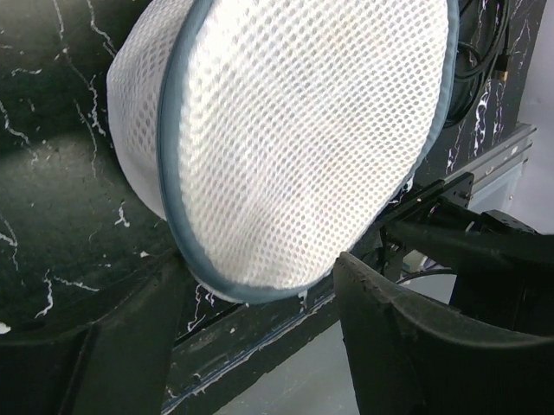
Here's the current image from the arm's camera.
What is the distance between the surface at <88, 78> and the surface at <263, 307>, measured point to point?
roughly 266 mm
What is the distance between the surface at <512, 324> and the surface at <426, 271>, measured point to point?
roughly 325 mm
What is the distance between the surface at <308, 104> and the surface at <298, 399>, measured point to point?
roughly 464 mm
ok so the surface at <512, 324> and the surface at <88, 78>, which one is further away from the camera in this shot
the surface at <512, 324>
